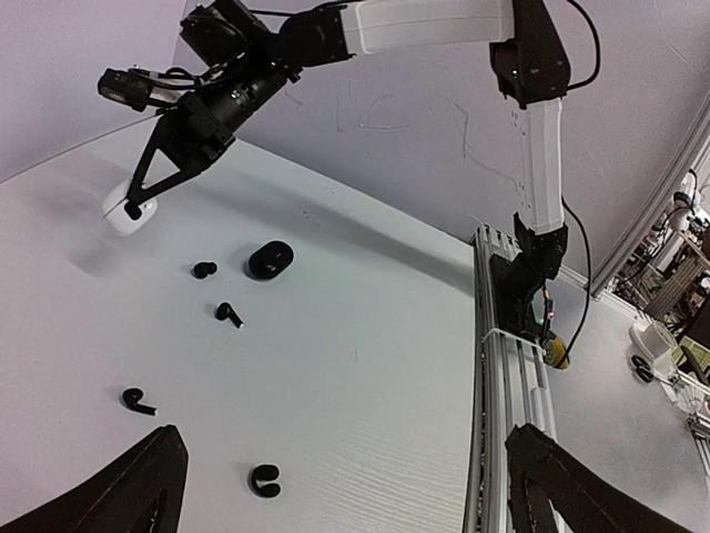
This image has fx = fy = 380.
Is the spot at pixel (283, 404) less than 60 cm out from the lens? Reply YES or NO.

YES.

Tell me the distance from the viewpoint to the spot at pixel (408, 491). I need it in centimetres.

It's 28.8 cm away.

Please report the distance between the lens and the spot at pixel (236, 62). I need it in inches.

About 13.0 in from the camera.

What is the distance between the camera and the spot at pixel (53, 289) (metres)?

About 0.311 m from the camera.

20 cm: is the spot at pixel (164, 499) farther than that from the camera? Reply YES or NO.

NO.

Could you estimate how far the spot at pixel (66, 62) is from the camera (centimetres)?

The depth is 42.9 cm.

